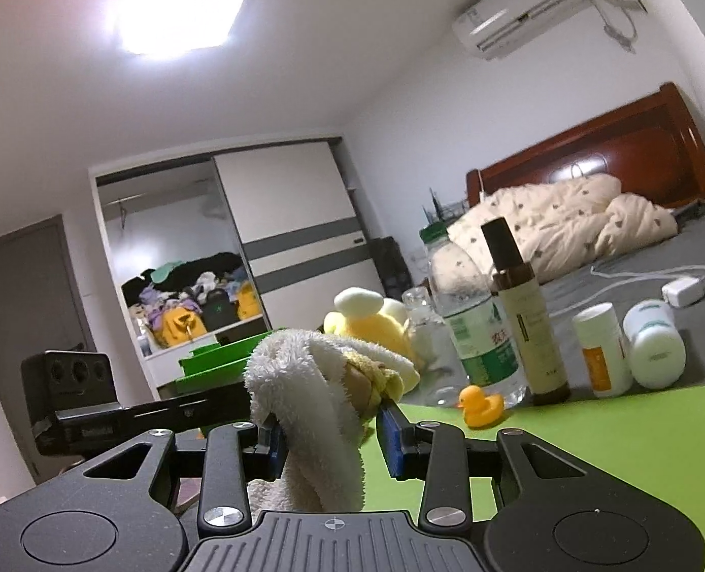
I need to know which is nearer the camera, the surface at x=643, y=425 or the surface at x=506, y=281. Should be the surface at x=643, y=425.
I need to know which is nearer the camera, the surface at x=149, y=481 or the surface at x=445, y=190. Should be the surface at x=149, y=481.
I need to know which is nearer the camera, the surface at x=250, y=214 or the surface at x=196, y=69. Should be the surface at x=196, y=69.
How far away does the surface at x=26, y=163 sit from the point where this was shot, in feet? It's 4.7 feet away.
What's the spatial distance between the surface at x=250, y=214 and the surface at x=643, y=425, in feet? That's roughly 8.3 feet.
